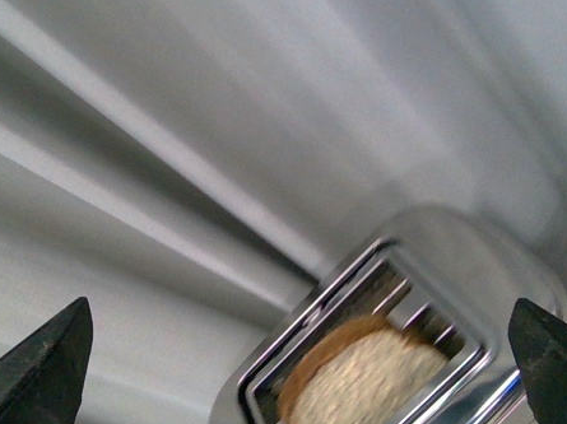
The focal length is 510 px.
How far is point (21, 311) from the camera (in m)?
0.367
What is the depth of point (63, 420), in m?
0.088
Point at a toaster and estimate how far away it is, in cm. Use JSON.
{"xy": [413, 396], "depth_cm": 28.6}
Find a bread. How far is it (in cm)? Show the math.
Location: (361, 388)
Edge pixels: (319, 342), (389, 418)
Apparent size = √((389 - 319)² + (418 - 342)²) = 103 px
Physical size ≈ 6.0 cm
Distance = focal length × physical size / apparent size = 510 × 6.0 / 103 = 29.7 cm
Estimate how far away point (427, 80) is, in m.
0.386
